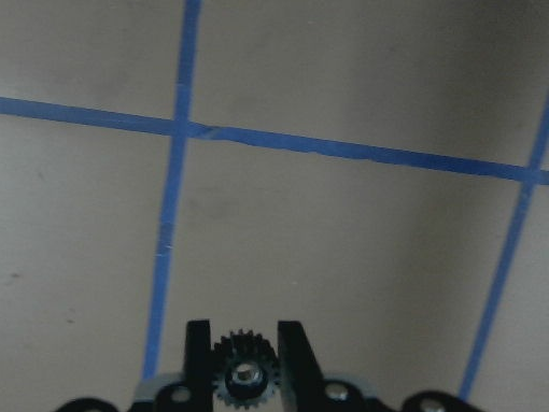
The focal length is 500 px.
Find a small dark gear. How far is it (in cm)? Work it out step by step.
Position in the image: (245, 365)
Edge pixels: (246, 332), (246, 409)
Apparent span = 409 - 332 = 77 px
Physical span ≈ 2.2 cm
Distance = focal length * physical span / apparent span = 500 * 2.2 / 77 = 14.3 cm
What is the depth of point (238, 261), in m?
0.34
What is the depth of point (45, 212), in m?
0.32
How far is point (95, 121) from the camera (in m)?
0.30
